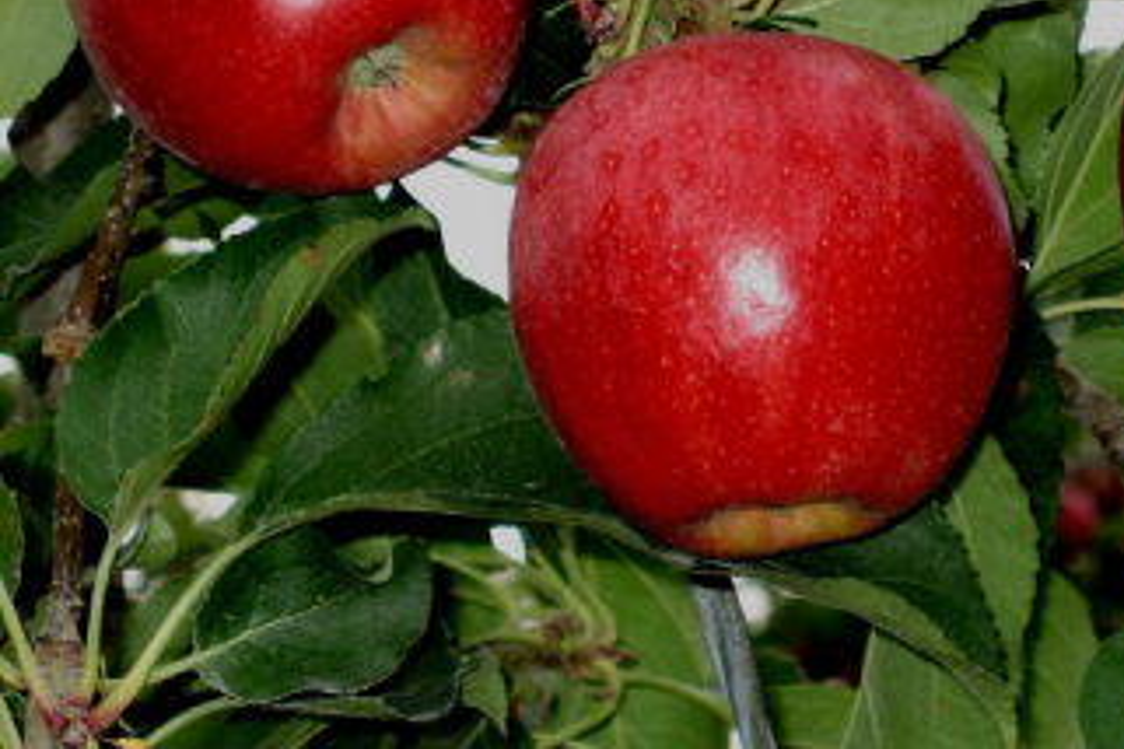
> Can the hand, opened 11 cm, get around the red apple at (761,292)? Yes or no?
Yes.
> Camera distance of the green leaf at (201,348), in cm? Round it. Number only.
51
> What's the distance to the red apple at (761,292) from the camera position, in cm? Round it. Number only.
45
